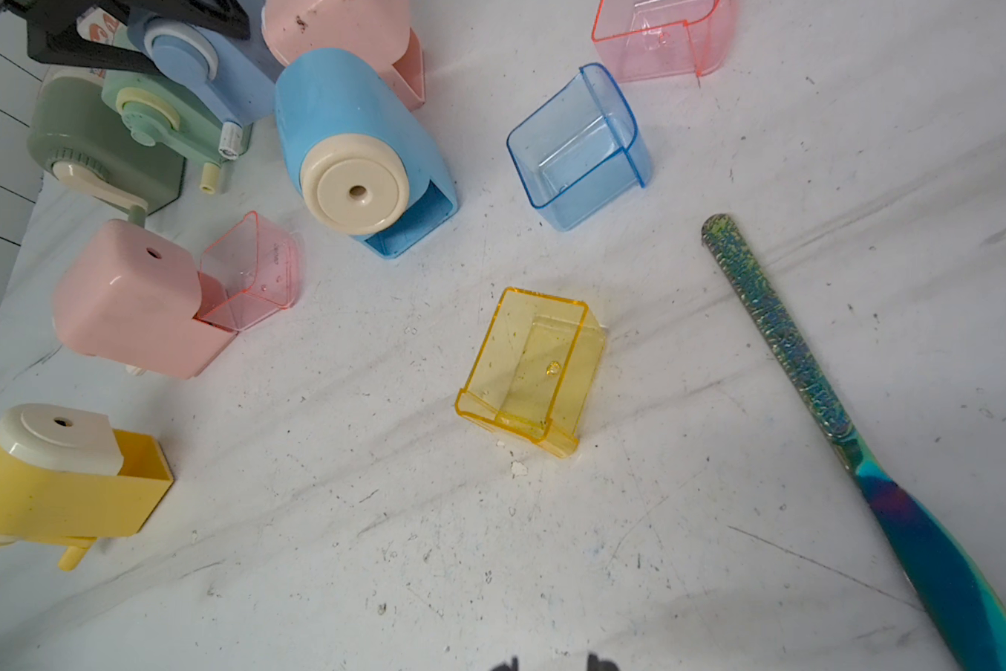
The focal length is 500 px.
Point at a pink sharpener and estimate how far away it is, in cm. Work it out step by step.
Location: (337, 4)
Edge pixels: (263, 34), (416, 34)
Apparent size = 416 - 263 = 153 px
True size ≈ 8.1 cm
Distance from the camera = focal length × true size / apparent size = 500 × 8.1 / 153 = 26.5 cm
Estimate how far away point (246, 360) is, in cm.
33.3
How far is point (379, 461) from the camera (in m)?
0.270
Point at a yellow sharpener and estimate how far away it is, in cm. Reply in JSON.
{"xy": [64, 481], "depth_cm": 28.2}
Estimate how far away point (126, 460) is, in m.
0.317
